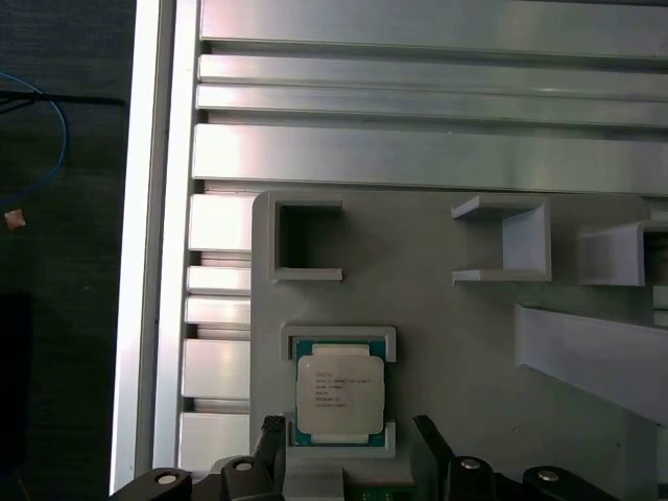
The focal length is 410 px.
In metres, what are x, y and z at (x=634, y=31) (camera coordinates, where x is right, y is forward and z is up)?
(0.171, 0.233, 0.128)

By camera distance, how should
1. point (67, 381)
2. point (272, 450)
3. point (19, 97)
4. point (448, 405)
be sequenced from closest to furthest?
point (272, 450), point (448, 405), point (19, 97), point (67, 381)

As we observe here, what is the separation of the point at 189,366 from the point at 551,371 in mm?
182

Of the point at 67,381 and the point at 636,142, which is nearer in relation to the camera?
the point at 636,142

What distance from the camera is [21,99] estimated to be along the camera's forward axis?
0.962 meters

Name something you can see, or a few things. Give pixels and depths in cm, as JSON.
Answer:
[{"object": "grey fixture plate", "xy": [439, 333], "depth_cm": 21.9}, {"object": "cpu", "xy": [338, 395], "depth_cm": 20.1}]

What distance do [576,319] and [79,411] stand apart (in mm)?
1228

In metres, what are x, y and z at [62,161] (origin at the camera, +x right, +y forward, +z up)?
(-0.725, 1.087, 0.251)

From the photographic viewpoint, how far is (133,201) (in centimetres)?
22.5

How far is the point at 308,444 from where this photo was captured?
20.4 centimetres

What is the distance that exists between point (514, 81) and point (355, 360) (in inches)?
7.00

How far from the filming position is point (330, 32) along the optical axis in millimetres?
232

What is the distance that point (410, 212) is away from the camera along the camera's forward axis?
0.222 metres

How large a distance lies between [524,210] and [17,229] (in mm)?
1282

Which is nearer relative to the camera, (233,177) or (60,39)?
(233,177)

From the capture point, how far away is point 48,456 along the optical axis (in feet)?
3.455

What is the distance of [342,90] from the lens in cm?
23.1

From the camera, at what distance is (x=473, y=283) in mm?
220
